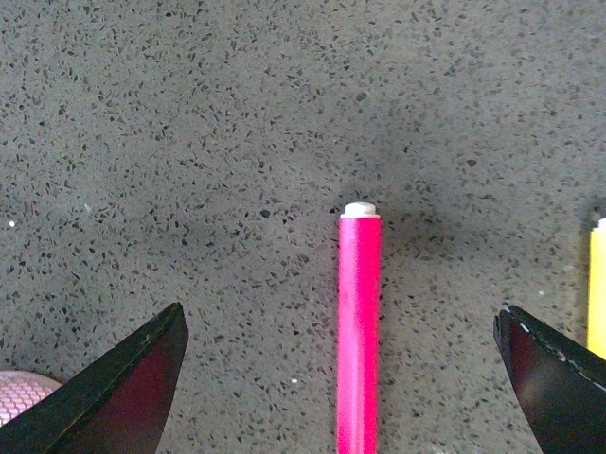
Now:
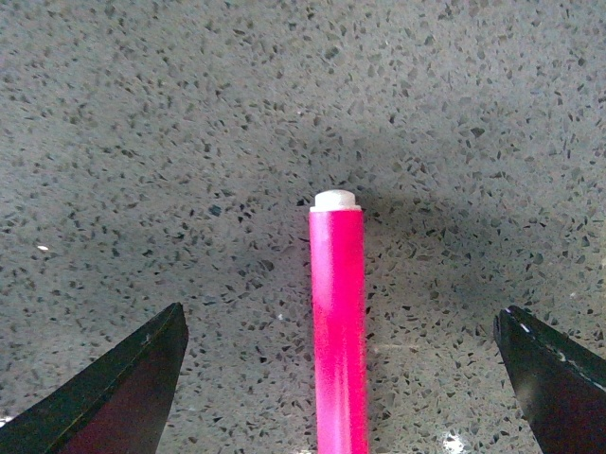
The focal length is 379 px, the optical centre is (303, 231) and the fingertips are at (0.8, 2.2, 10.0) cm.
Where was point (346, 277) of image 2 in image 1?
[366, 269]
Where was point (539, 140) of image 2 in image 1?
[518, 171]
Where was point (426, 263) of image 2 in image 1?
[427, 262]
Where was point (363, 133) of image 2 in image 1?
[383, 159]
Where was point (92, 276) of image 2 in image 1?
[164, 260]
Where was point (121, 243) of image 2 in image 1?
[189, 235]
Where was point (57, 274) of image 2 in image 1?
[137, 257]
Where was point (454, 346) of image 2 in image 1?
[447, 329]
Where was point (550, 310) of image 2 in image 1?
[523, 304]
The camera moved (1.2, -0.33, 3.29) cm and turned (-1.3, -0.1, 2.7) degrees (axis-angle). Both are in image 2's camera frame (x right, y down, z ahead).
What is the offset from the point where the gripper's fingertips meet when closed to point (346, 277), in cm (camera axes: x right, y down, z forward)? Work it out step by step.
Match in image 1: (366, 269)
Lens distortion: small
Corrected for the turn = (366, 269) rotated by (1.3, 0.1, -2.7) degrees = (368, 257)
Disparity in x = 368 - 346 = 22 px
Pixels from centre = 368 - 303 = 65 px
Depth = (focal length * move right - pixels from centre * move ahead) / disparity = (379 * 1.2 - 65 * 3.29) / 22 = (454.8 - 213.85) / 22 = 240.95 / 22 = 11.0 cm
Right of the camera = (x - centre x) * depth / focal length = (346 - 303) * 11.0 / 379 = 1.2 cm
Down from the camera = (y - centre y) * depth / focal length = (277 - 231) * 11.0 / 379 = 1.3 cm
Offset = (right, down, depth) - fingertips = (1.2, 1.3, 11.0) - (0.8, 2.2, 10.0) = (0.4, -0.9, 1.0) cm
Between the fingers? maybe
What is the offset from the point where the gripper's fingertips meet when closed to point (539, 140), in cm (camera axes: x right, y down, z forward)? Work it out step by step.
Match in image 1: (518, 171)
Lens distortion: small
Corrected for the turn = (518, 171) rotated by (1.3, 0.1, -2.7) degrees = (516, 152)
Disparity in x = 516 - 539 = -23 px
Pixels from centre = 516 - 303 = 213 px
Depth = (focal length * move right - pixels from centre * move ahead) / disparity = (379 * 1.2 - 213 * 3.29) / (-23) = (454.8 - 700.77) / (-23) = -245.97 / (-23) = 10.7 cm
Right of the camera = (x - centre x) * depth / focal length = (539 - 303) * 10.7 / 379 = 6.7 cm
Down from the camera = (y - centre y) * depth / focal length = (140 - 231) * 10.7 / 379 = -2.6 cm
Offset = (right, down, depth) - fingertips = (6.7, -2.6, 10.7) - (0.8, 2.2, 10.0) = (5.9, -4.8, 0.7) cm
Between the fingers? no
